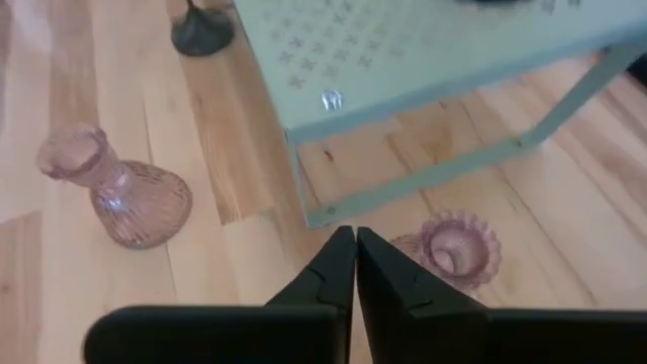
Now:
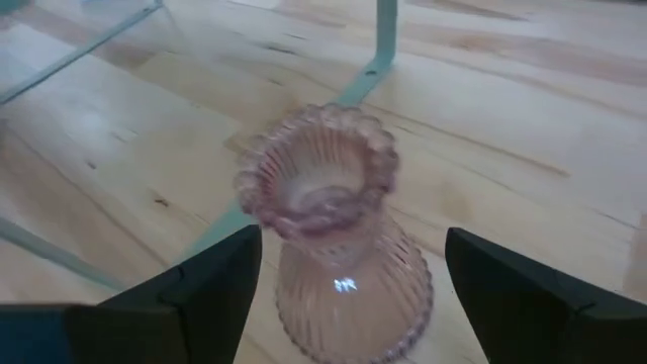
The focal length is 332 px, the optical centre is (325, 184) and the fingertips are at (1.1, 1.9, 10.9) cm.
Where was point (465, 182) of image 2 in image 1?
[526, 267]
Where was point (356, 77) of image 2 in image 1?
[504, 139]
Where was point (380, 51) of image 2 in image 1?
[538, 128]
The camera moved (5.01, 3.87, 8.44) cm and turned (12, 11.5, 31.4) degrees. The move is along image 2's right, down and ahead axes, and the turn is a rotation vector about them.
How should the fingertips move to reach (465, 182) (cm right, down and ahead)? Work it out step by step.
Match in image 1: (526, 267)
Lens distortion: small
With the camera's turn undone = (526, 267) rotated by (-12, -11.5, -31.4) degrees = (482, 233)
Disparity in y = 233 − 182 = 51 px
Pixels from centre = 233 − 184 = 49 px
Depth = (focal length × move down − pixels from centre × move ahead) ÷ disparity = (332 × 3.87 − 49 × 8.44) ÷ 51 = (1284.84 − 413.56) ÷ 51 = 871.28 ÷ 51 = 17.1 cm
Right of the camera = (x − centre x) × depth ÷ focal length = (465 − 325) × 17.1 ÷ 332 = 7.2 cm
Down from the camera = (y − centre y) × depth ÷ focal length = (182 − 184) × 17.1 ÷ 332 = -0.1 cm
From the fingertips = (right, down, depth) − fingertips = (7.2, -0.1, 17.1) − (1.1, 1.9, 10.9) = (6.1, -2.0, 6.2) cm
Is that point where the fingertips would close? no
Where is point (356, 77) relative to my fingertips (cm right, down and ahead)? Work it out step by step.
Match in image 1: (504, 139)
Lens distortion: small
With the camera's turn undone = (504, 139) rotated by (-12, -11.5, -31.4) degrees = (398, 145)
Disparity in y = 145 − 77 = 68 px
Pixels from centre = 145 − 184 = -39 px
Depth = (focal length × move down − pixels from centre × move ahead) ÷ disparity = (332 × 3.87 − (-39) × 8.44) ÷ 68 = (1284.84 − (-329.16)) ÷ 68 = 1614 ÷ 68 = 23.7 cm
Right of the camera = (x − centre x) × depth ÷ focal length = (356 − 325) × 23.7 ÷ 332 = 2.2 cm
Down from the camera = (y − centre y) × depth ÷ focal length = (77 − 184) × 23.7 ÷ 332 = -7.6 cm
From the fingertips = (right, down, depth) − fingertips = (2.2, -7.6, 23.7) − (1.1, 1.9, 10.9) = (1.1, -9.5, 12.8) cm
Is that point where the fingertips would close? no
